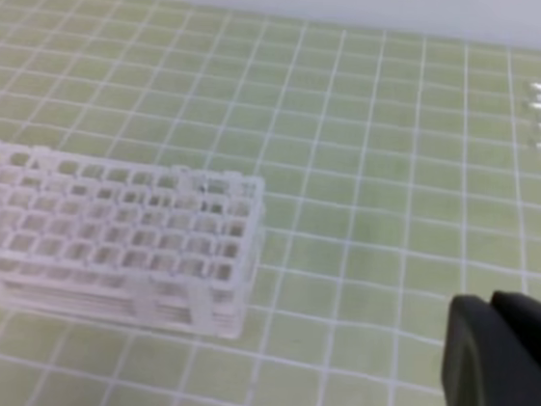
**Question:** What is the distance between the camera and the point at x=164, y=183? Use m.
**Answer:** 0.452 m or so.

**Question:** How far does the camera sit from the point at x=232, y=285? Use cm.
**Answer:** I'd say 38.1 cm.

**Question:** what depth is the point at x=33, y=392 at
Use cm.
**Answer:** Roughly 39.8 cm.

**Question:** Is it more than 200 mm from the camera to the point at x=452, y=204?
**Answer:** Yes

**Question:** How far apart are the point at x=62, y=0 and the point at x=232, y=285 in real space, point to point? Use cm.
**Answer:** Just about 53.1 cm.

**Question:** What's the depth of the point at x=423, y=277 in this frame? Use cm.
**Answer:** It's roughly 47.1 cm from the lens.

